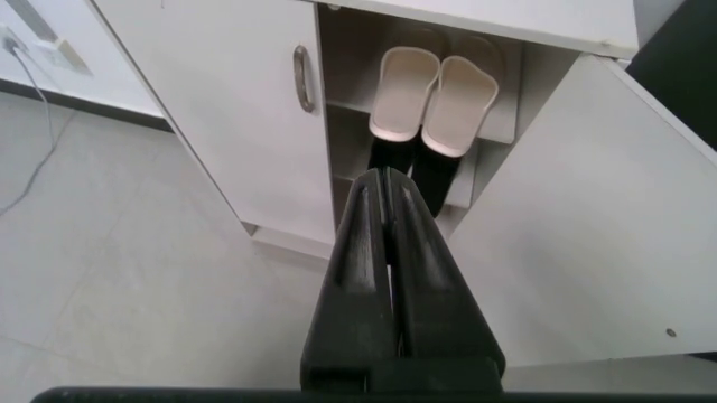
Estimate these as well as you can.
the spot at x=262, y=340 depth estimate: 96.0 cm
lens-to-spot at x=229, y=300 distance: 100.5 cm
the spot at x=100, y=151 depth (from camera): 121.3 cm
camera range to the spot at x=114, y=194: 116.3 cm
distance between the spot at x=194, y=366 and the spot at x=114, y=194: 61.2 cm
